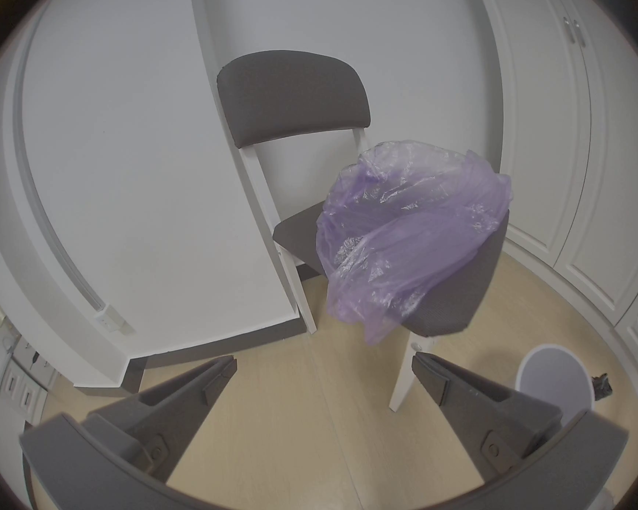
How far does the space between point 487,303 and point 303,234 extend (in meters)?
0.750

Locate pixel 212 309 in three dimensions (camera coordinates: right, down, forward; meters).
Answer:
(-0.327, 0.166, 0.524)

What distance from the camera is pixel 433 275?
163 millimetres

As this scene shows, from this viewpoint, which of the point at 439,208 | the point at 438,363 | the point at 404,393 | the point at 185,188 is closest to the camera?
the point at 438,363

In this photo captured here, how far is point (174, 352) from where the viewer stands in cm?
57.4

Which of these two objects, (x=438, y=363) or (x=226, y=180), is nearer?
(x=438, y=363)

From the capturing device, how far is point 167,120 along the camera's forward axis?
26.9cm

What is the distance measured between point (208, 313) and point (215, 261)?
19.7 cm

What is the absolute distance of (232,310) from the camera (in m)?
0.545

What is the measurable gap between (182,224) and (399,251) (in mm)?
454

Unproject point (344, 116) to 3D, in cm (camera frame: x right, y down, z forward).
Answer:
(6.5, -35.0, 41.9)

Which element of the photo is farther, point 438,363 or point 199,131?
point 199,131

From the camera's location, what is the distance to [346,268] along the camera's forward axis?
18.0cm

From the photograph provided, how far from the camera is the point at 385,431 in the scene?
1.157ft

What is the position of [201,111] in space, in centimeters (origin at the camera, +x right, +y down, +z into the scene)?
(-22.9, -28.5, 28.4)

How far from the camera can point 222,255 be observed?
1.481ft

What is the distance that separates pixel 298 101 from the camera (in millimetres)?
339

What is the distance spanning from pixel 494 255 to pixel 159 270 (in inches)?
27.58

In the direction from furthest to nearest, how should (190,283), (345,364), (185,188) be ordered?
(345,364), (190,283), (185,188)

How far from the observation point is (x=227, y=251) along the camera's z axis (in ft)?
1.475

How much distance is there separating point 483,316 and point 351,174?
0.684 meters

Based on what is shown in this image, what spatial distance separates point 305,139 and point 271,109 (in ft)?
1.049
